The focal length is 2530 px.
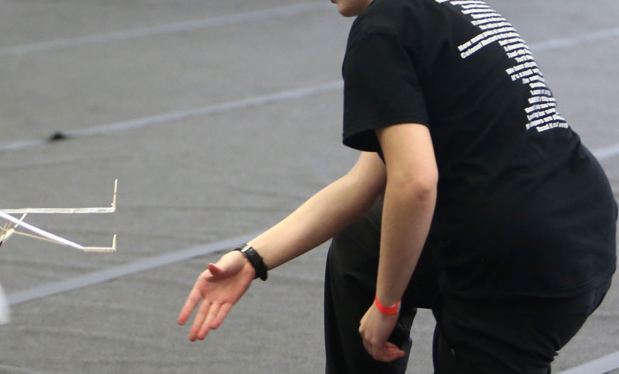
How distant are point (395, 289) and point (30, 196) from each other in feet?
13.2

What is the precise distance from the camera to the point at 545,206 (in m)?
3.46

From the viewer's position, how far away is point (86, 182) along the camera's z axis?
7652 millimetres

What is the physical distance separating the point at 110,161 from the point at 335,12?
4272 millimetres

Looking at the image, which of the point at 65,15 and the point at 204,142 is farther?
the point at 65,15

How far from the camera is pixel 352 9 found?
11.8 ft

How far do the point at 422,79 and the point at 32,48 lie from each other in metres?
8.12

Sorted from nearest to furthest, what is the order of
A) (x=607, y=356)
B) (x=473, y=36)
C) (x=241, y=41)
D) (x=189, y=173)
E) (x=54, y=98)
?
1. (x=473, y=36)
2. (x=607, y=356)
3. (x=189, y=173)
4. (x=54, y=98)
5. (x=241, y=41)

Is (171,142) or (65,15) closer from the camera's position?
(171,142)

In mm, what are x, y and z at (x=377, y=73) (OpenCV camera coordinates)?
(88, -147, 3280)

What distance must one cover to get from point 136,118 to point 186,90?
81cm

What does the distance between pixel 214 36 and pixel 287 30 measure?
1.20 ft

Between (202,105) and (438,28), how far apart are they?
6065 millimetres

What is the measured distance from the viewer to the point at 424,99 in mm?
3402

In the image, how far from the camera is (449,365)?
3.60m

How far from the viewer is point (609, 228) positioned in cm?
361

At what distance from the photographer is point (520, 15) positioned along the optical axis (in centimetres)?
1202

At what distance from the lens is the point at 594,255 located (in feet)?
11.6

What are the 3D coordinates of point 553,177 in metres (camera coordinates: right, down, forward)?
(0.34, -0.01, 3.51)

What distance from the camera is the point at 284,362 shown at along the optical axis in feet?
17.1

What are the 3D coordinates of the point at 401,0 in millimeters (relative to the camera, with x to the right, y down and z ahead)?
(124, -250, 3383)

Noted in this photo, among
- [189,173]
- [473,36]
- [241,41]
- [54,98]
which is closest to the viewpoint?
[473,36]
